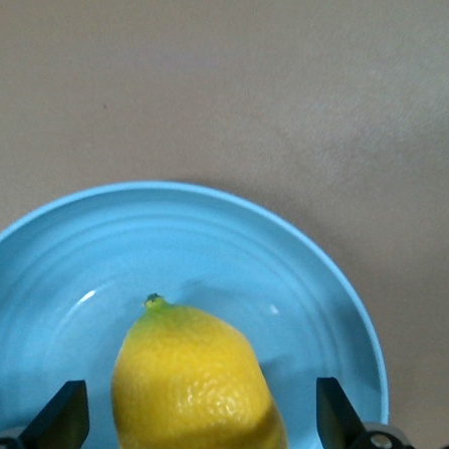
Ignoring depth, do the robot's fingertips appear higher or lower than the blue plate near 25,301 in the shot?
Lower
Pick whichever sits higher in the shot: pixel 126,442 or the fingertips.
The fingertips
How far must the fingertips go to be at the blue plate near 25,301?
About 8.2 cm
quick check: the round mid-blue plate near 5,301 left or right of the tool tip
Left
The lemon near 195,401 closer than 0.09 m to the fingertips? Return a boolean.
True
